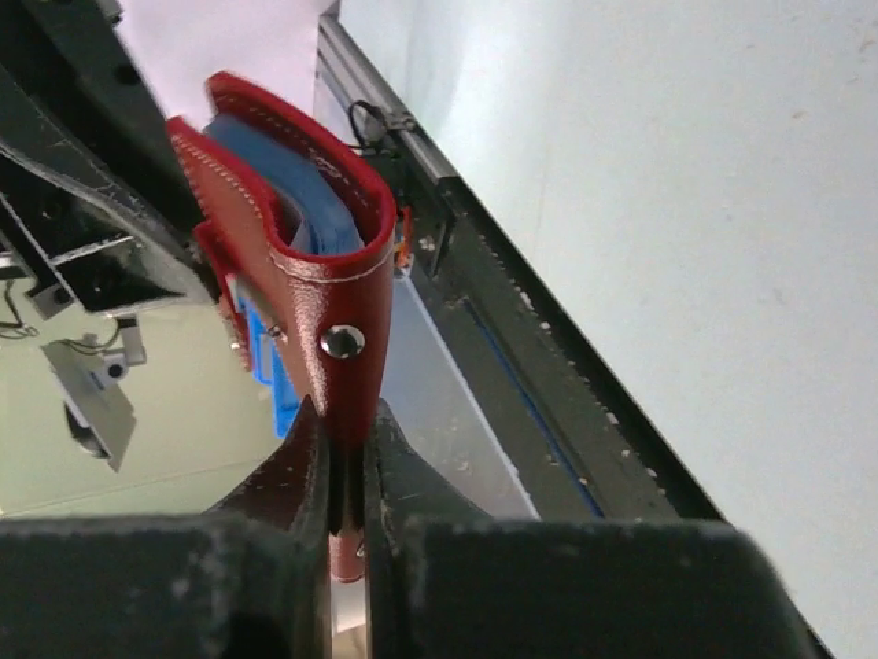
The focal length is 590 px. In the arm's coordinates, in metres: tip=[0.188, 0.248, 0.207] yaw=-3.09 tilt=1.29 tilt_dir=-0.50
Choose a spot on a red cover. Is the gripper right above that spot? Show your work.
Red cover: at (317, 294)
Where the gripper would land: (870, 321)
Gap right in the picture: about 0.046 m (measured in the arm's xy plane; from this camera angle, the point appears left of the landing spot)
Gap up in the picture: about 0.043 m
Picture right, in the arm's axes = (cos(yaw), sin(yaw)) = (cos(-3.09), sin(-3.09)) = (-0.999, -0.052)
Picture up, in the arm's axes = (-sin(yaw), cos(yaw)) = (0.052, -0.999)
Move = gap right * picture right + gap up * picture up = 0.046 * (-0.999, -0.052) + 0.043 * (0.052, -0.999) = (-0.044, -0.045) m
Target = tip + move = (0.188, 0.248) + (-0.044, -0.045) = (0.144, 0.203) m
Length of the move = sqrt((-0.044)^2 + (-0.045)^2) = 0.063 m
Lined up (within 0.02 m)? 0.063 >= 0.02, so no
